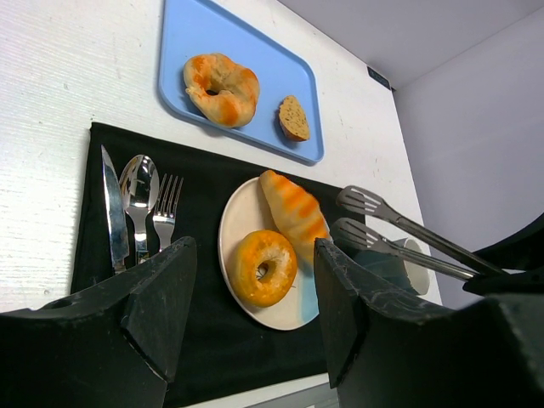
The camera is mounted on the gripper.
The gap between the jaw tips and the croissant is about 27.8 cm.
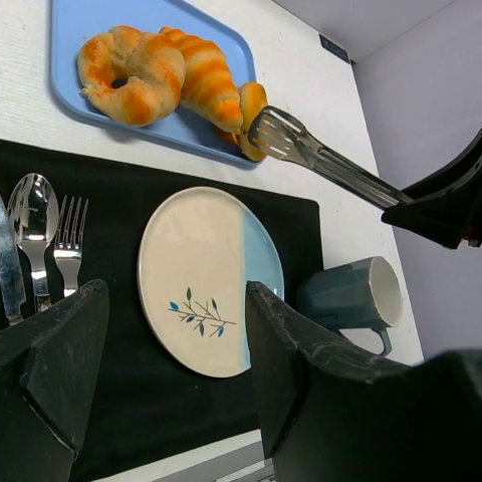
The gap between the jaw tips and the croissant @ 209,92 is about 35.0 cm.
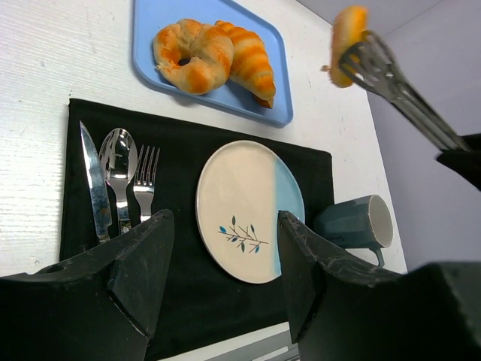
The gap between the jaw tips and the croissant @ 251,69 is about 35.0 cm.
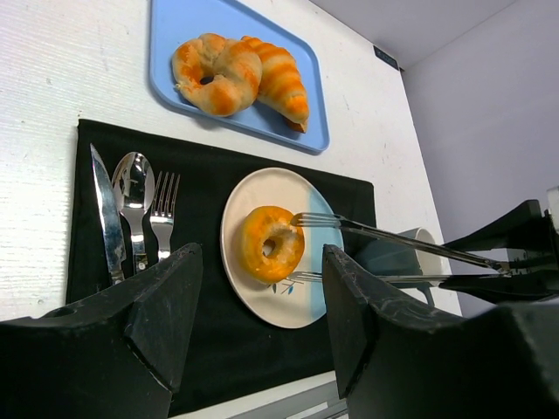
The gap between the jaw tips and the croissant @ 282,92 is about 36.4 cm.
